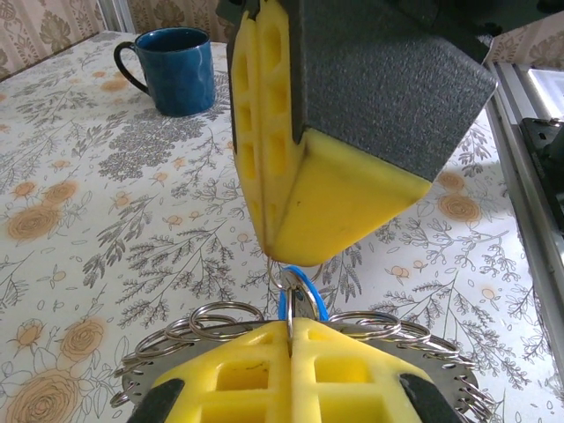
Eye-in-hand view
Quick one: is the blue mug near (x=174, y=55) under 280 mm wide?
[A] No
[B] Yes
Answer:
[B] Yes
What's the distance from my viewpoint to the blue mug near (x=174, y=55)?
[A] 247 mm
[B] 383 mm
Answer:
[B] 383 mm
